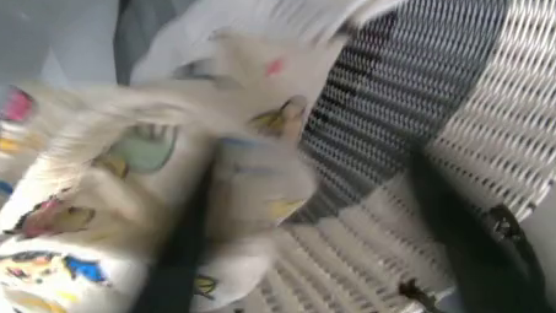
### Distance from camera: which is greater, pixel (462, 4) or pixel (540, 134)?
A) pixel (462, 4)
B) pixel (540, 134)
A)

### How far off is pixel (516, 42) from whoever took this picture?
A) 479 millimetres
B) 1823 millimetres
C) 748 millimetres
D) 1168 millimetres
A)

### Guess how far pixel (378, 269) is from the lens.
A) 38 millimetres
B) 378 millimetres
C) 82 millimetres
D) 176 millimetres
B)

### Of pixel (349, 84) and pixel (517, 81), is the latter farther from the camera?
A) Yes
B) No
B)

